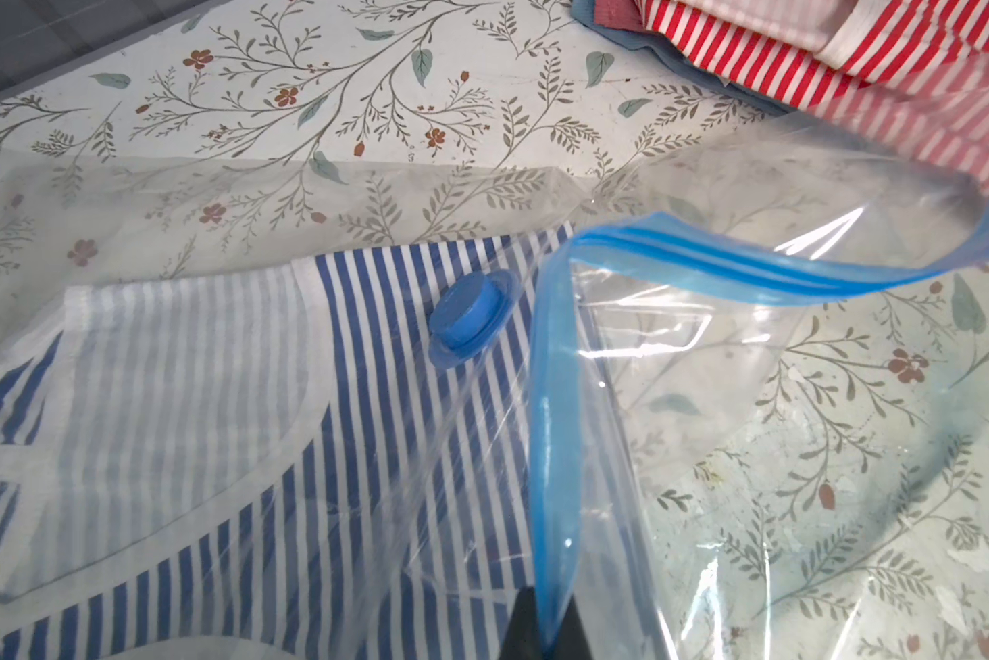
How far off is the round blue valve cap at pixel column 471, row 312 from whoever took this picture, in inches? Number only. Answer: 8.6
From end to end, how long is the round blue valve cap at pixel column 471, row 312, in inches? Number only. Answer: 2.3
